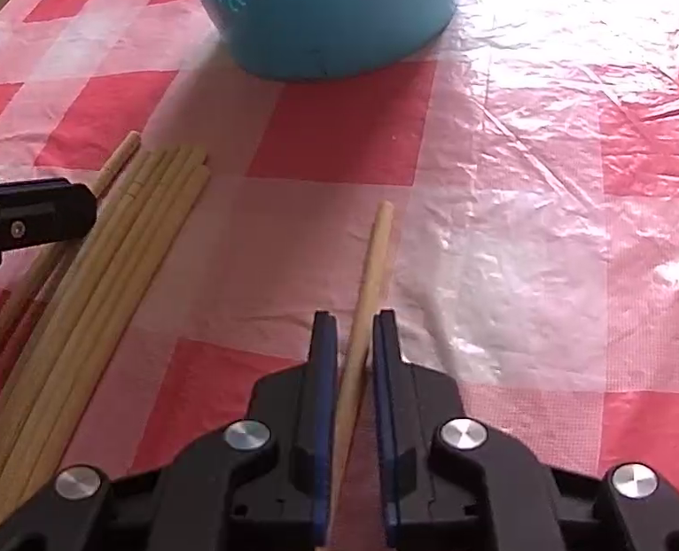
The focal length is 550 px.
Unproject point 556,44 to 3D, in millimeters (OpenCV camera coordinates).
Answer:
(77, -80, 170)

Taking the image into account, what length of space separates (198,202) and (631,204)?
132 millimetres

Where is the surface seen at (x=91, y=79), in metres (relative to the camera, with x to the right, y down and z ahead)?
(-0.120, -0.090, 0.229)

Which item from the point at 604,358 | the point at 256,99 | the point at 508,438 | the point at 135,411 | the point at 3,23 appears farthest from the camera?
the point at 3,23

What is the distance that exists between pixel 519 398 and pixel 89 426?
0.114 meters

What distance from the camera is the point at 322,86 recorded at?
0.615 ft

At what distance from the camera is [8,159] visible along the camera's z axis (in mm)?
214

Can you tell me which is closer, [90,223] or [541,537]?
[541,537]

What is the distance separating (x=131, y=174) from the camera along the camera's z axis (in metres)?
0.187

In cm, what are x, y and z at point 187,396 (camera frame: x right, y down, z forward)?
(-4.0, 3.3, 13.9)

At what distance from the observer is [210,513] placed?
0.221ft

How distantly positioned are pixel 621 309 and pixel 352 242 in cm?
7.4

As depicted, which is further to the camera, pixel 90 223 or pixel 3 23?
pixel 3 23

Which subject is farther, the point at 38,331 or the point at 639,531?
the point at 38,331

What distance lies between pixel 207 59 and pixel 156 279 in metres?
0.105

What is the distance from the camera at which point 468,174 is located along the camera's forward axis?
15.3 centimetres

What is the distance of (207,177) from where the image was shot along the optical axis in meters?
0.177

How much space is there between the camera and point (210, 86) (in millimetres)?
203

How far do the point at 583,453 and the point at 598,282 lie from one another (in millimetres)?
43

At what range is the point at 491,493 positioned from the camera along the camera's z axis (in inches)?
2.76

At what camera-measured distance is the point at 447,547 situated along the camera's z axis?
7.3cm

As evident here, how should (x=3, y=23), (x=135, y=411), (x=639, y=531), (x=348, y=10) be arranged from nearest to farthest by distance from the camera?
(x=639, y=531) < (x=135, y=411) < (x=348, y=10) < (x=3, y=23)

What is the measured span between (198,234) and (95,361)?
51mm
